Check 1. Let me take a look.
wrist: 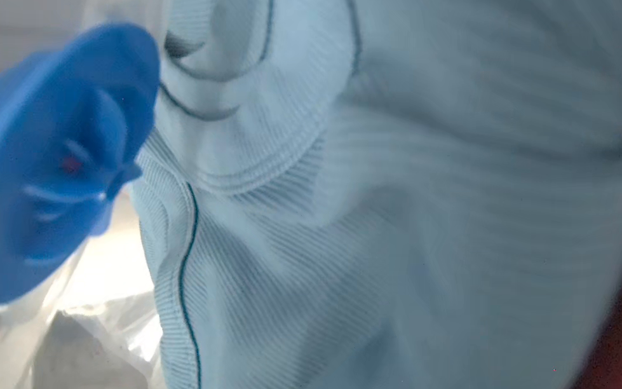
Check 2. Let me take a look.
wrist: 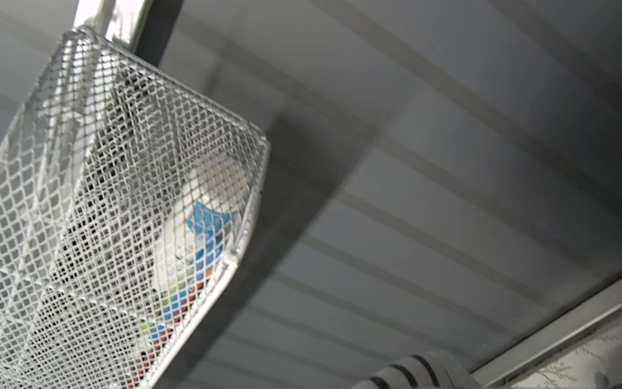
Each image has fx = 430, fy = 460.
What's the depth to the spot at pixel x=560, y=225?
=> 0.346 m.
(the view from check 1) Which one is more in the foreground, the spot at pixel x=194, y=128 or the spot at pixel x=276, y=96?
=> The spot at pixel x=276, y=96.
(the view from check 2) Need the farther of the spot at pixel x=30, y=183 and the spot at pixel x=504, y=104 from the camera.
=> The spot at pixel x=504, y=104.
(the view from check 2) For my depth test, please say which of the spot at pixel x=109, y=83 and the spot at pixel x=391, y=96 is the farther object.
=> The spot at pixel x=391, y=96.
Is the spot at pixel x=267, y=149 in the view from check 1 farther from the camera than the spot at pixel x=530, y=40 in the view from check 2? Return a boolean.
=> False
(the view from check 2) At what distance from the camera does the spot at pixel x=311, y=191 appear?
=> 0.341 m.
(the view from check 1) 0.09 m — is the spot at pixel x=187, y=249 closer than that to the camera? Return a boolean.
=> False
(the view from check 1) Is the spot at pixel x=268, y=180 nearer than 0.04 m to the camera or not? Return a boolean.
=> False
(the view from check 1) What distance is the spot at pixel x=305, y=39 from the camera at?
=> 0.078 m.
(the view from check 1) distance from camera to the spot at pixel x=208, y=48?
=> 0.112 m.
